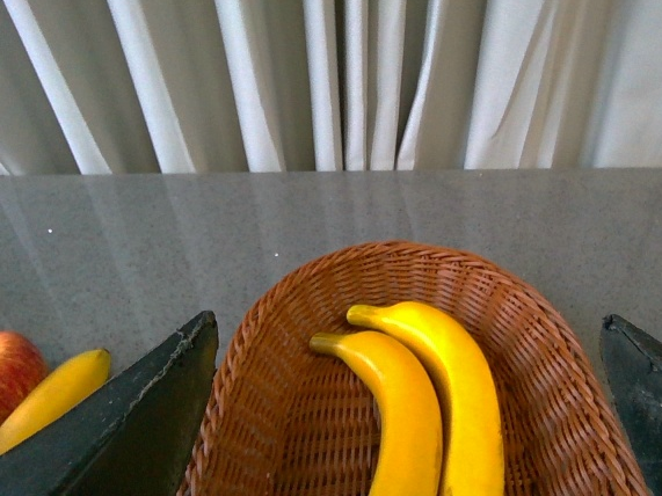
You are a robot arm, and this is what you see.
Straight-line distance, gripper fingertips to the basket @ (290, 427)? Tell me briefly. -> From the fingertips, the distance to the basket @ (290, 427) comes to 25.9 centimetres.
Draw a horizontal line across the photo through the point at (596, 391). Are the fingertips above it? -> Yes.
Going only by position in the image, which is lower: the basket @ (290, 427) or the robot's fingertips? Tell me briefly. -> In the image, the basket @ (290, 427) appears lower than the robot's fingertips.
